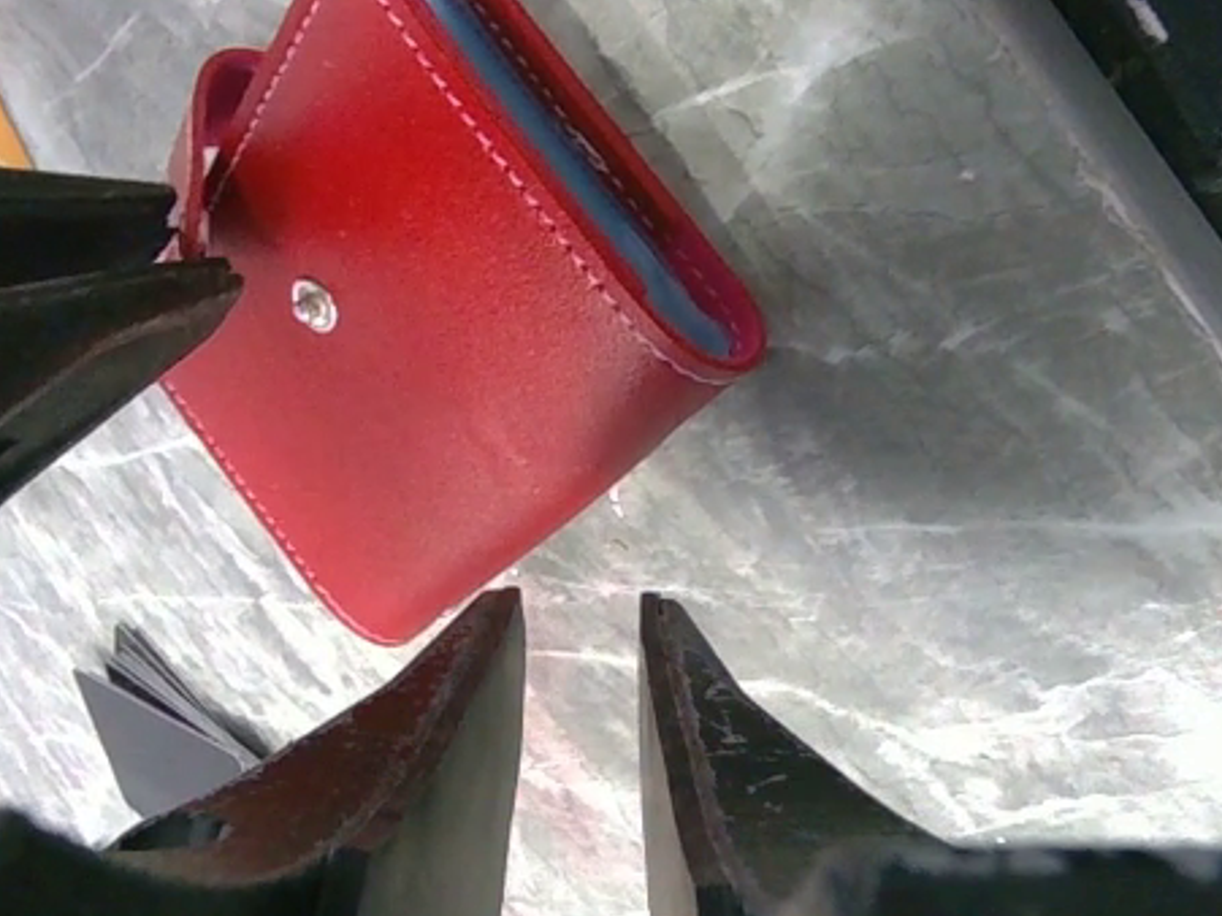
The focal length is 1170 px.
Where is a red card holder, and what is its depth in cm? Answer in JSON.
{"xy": [491, 323], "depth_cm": 15.3}
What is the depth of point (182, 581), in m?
0.297
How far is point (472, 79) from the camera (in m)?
0.137
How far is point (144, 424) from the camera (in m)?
0.272
